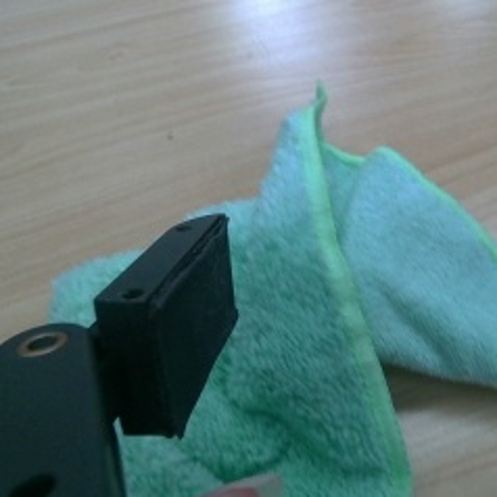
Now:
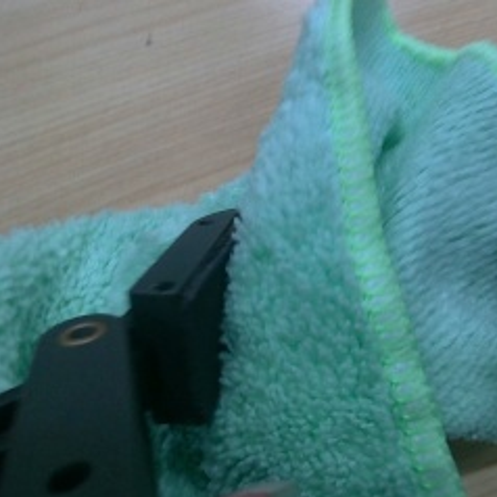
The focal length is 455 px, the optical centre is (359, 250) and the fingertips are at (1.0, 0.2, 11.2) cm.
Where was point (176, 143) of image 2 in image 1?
[192, 204]
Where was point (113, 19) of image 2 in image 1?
[144, 121]
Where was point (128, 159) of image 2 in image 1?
[159, 216]
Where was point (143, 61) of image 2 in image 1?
[166, 150]
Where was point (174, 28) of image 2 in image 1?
[188, 127]
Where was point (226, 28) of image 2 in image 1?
[225, 127]
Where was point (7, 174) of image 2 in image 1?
[71, 227]
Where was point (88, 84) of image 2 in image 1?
[128, 165]
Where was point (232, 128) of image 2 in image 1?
[230, 195]
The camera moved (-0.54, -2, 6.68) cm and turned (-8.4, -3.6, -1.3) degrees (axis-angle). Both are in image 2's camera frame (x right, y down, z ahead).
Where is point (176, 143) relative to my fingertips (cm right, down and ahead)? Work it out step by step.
In image 1: (192, 204)
Lens distortion: small
With the camera's turn undone = (192, 204) rotated by (8.4, 3.6, 1.3) degrees = (222, 133)
Parallax in x = 222 − 176 = 46 px
Pixels from centre = 222 − 359 = -137 px
Depth = (focal length × move right − pixels from centre × move ahead) / parallax = (455 × (-0.54) − (-137) × 6.68) / 46 = (-245.7 − (-915.16)) / 46 = 669.46 / 46 = 14.6 cm
Right of the camera = (x − centre x) × depth / focal length = (176 − 359) × 14.6 / 455 = -5.9 cm
Down from the camera = (y − centre y) × depth / focal length = (143 − 250) × 14.6 / 455 = -3.4 cm
From the fingertips = (right, down, depth) − fingertips = (-5.9, -3.4, 14.6) − (1.0, 0.2, 11.2) = (-6.9, -3.6, 3.4) cm
Would the fingertips close on that exact spot? no
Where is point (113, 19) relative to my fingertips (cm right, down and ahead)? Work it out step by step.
In image 1: (144, 121)
Lens distortion: small
With the camera's turn undone = (144, 121) rotated by (8.4, 3.6, 1.3) degrees = (171, 45)
Parallax in x = 171 − 113 = 58 px
Pixels from centre = 171 − 359 = -188 px
Depth = (focal length × move right − pixels from centre × move ahead) / parallax = (455 × (-0.54) − (-188) × 6.68) / 58 = (-245.7 − (-1255.84)) / 58 = 1010.14 / 58 = 17.4 cm
Right of the camera = (x − centre x) × depth / focal length = (113 − 359) × 17.4 / 455 = -9.4 cm
Down from the camera = (y − centre y) × depth / focal length = (19 − 250) × 17.4 / 455 = -8.8 cm
From the fingertips = (right, down, depth) − fingertips = (-9.4, -8.8, 17.4) − (1.0, 0.2, 11.2) = (-10.4, -9.0, 6.2) cm
Would the fingertips close on that exact spot? no
